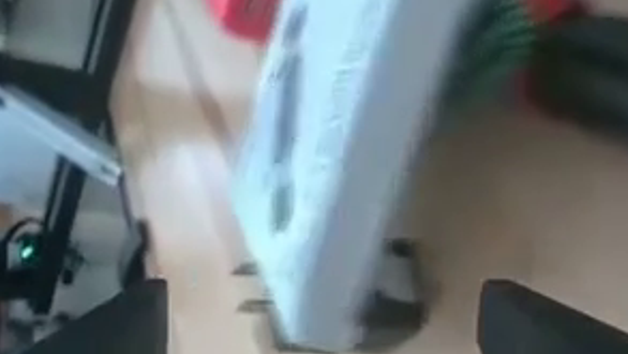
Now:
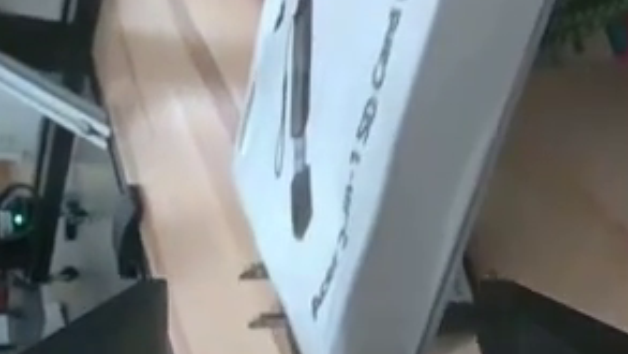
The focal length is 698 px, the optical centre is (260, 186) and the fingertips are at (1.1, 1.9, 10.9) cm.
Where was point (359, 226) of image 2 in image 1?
[318, 216]
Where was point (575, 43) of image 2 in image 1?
[468, 97]
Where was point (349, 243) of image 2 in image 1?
[312, 227]
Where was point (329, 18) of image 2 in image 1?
[307, 73]
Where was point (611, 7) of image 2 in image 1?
[490, 74]
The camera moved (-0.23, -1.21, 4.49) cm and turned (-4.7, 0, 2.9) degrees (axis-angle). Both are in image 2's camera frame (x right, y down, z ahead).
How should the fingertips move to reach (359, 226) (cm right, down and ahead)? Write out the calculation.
Match in image 1: (318, 216)
Lens distortion: small
Corrected for the turn = (318, 216) rotated by (4.7, 0, -2.9) degrees = (318, 156)
Disparity in y = 156 - 226 = -70 px
Pixels from centre = 156 - 186 = -30 px
Depth = (focal length * move down - pixels from centre * move ahead) / disparity = (698 * (-1.21) - (-30) * 4.49) / (-70) = (-844.58 - (-134.7)) / (-70) = -709.88 / (-70) = 10.1 cm
Right of the camera = (x - centre x) * depth / focal length = (359 - 260) * 10.1 / 698 = 1.4 cm
Down from the camera = (y - centre y) * depth / focal length = (226 - 186) * 10.1 / 698 = 0.6 cm
From the fingertips = (right, down, depth) - fingertips = (1.4, 0.6, 10.1) - (1.1, 1.9, 10.9) = (0.3, -1.3, -0.8) cm
Is that point where the fingertips would close? maybe
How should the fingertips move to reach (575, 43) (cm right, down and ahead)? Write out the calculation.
Match in image 1: (468, 97)
Lens distortion: small
Corrected for the turn = (468, 97) rotated by (4.7, 0, -2.9) degrees = (465, 27)
Disparity in x = 465 - 575 = -110 px
Pixels from centre = 465 - 260 = 205 px
Depth = (focal length * move right - pixels from centre * move ahead) / disparity = (698 * (-0.23) - 205 * 4.49) / (-110) = (-160.54 - 920.45) / (-110) = -1080.99 / (-110) = 9.8 cm
Right of the camera = (x - centre x) * depth / focal length = (575 - 260) * 9.8 / 698 = 4.4 cm
Down from the camera = (y - centre y) * depth / focal length = (43 - 186) * 9.8 / 698 = -2.0 cm
From the fingertips = (right, down, depth) - fingertips = (4.4, -2.0, 9.8) - (1.1, 1.9, 10.9) = (3.3, -3.9, -1.1) cm
Is that point where the fingertips would close? no
